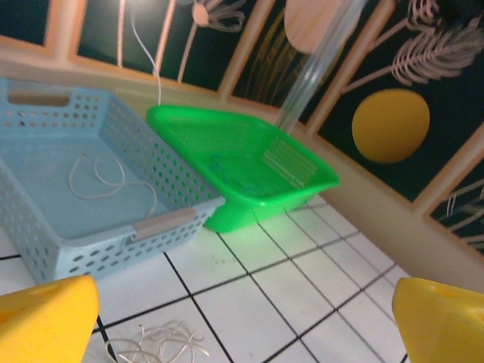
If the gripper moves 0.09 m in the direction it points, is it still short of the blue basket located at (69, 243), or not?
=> Yep
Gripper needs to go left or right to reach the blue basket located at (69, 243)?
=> Left
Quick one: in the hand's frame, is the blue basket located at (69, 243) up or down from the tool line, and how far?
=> 0.069 m down
